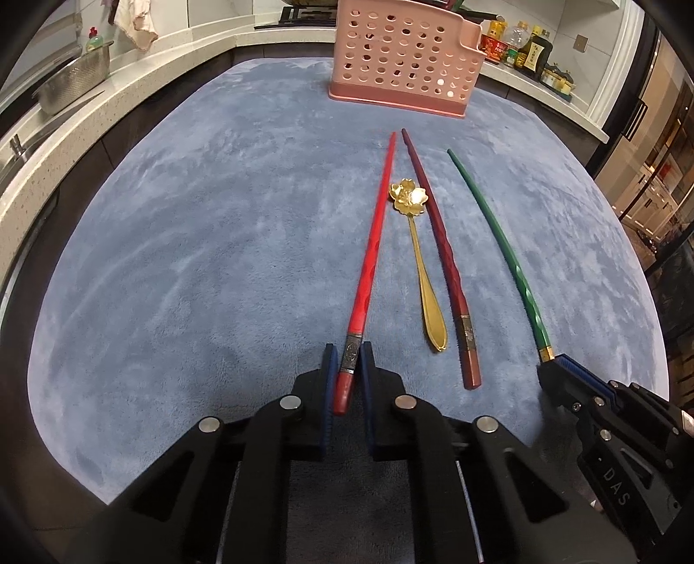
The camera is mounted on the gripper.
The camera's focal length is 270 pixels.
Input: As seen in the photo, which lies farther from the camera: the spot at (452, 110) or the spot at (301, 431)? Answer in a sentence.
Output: The spot at (452, 110) is deeper.
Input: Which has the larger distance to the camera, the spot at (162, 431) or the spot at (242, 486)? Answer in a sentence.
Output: The spot at (162, 431) is the farther one.
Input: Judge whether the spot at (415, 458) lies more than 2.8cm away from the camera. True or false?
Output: True.
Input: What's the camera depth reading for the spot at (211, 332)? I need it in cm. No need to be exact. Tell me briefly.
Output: 12cm.
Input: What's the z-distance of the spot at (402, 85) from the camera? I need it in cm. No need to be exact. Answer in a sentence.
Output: I'd estimate 25cm.
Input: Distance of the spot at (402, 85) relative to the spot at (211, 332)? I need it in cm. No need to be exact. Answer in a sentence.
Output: It comes to 32cm.
